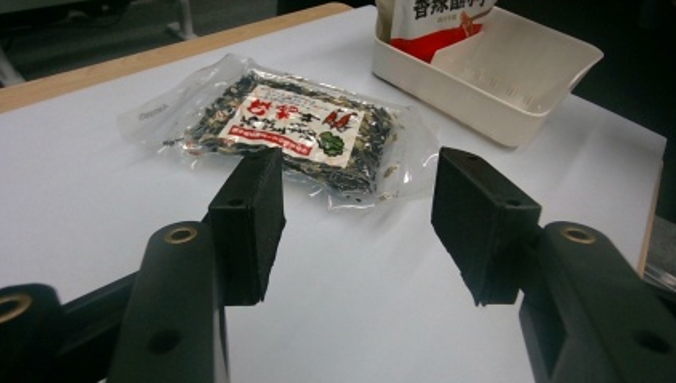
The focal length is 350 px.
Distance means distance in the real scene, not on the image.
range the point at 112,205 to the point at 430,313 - 9.7 in
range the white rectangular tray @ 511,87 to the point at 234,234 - 19.3 in
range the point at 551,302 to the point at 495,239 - 0.6 in
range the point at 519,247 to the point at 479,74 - 18.4 in
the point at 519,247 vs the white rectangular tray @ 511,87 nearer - The point at 519,247
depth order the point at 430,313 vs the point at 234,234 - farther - The point at 430,313
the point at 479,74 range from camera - 19.0 in
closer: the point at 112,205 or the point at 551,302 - The point at 551,302
